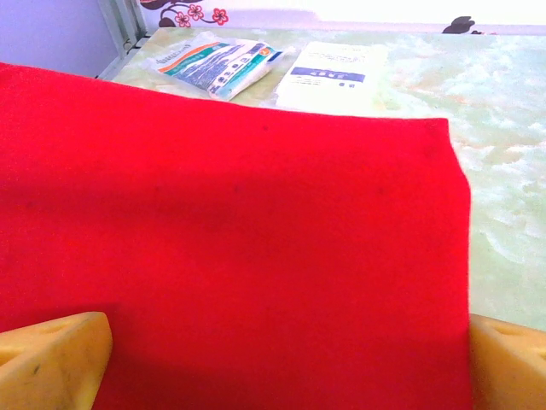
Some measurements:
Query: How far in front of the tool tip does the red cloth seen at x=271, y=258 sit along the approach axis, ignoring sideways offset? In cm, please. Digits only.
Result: 0.9
